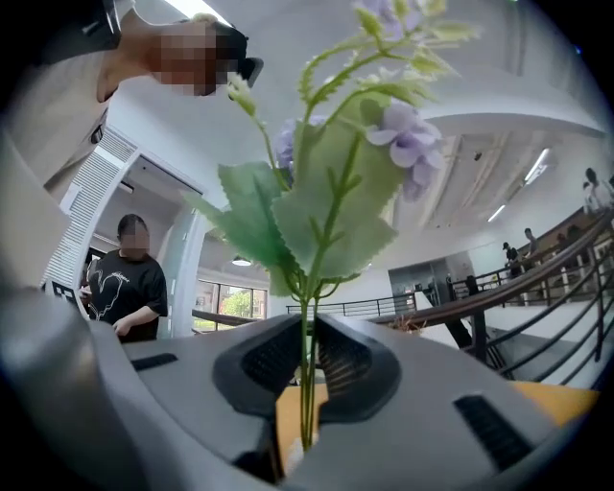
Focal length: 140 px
Operator: I need the actual distance from the spot at pixel (196, 170) to the spot at pixel (408, 297), not the on-screen one. I need it in meters. No need to be exact.
Robot: 6.2
Operator: Please tell me the depth of the spot at pixel (430, 231) as seen from the camera. I need it in meters. No need to be exact.
Robot: 4.4
Operator: Distance of the spot at pixel (217, 197) from the lens, in meters? No need to be exact.
Robot: 1.5
Operator: Estimate depth: the spot at pixel (196, 170). I need it in meters. No need to be exact.
Robot: 1.3
Operator: what depth is the spot at pixel (408, 297) at
I need it in meters. No need to be exact.
Robot: 4.2
Operator: How far away does the spot at pixel (361, 309) sit from the point where this was shot, in meters? No need to be exact.
Robot: 4.7
